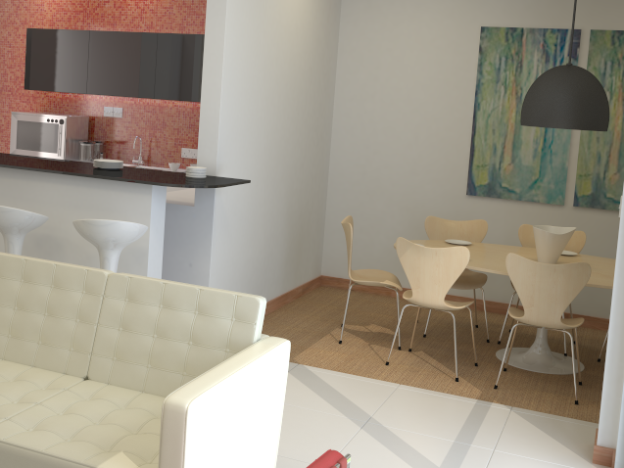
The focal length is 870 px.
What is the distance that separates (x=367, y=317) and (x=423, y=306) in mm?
1373

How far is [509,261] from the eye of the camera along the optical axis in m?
5.73

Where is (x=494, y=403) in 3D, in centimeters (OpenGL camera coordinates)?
(111, -104, -555)

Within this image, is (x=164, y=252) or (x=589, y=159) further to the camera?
(x=589, y=159)

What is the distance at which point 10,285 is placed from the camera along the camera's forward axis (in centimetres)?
418

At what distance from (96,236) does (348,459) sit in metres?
2.96

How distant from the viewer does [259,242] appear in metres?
6.92

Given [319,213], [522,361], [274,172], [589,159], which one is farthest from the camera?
[319,213]

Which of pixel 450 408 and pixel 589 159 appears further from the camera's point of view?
pixel 589 159

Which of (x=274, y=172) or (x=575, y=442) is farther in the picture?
(x=274, y=172)

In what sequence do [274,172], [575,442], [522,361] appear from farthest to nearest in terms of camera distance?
1. [274,172]
2. [522,361]
3. [575,442]

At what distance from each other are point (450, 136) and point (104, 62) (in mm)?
3560

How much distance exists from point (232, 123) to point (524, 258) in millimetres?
2192

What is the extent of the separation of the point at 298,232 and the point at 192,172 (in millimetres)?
2079

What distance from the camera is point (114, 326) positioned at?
157 inches

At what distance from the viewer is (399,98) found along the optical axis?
804 centimetres

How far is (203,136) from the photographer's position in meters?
6.02

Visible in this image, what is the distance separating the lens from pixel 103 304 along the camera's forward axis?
4.00 m

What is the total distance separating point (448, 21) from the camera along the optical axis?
7808 millimetres

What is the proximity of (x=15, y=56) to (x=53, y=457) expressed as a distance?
7.28 meters

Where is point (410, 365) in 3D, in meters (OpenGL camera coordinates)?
(0.68, -0.91, -6.20)

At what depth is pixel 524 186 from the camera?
775cm

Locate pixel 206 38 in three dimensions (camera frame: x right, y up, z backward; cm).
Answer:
(-73, 136, -593)
